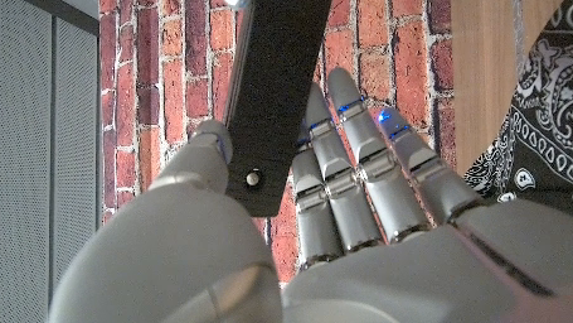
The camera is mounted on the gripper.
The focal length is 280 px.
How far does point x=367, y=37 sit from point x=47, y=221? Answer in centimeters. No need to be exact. approx. 144 cm
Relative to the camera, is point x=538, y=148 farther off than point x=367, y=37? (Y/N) N
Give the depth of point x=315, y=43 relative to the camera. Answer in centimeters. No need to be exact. approx. 12 cm
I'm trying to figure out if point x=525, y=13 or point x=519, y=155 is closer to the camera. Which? point x=519, y=155
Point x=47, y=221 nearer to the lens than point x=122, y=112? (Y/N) N
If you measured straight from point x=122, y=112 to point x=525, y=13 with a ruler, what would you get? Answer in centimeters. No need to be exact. approx. 81 cm
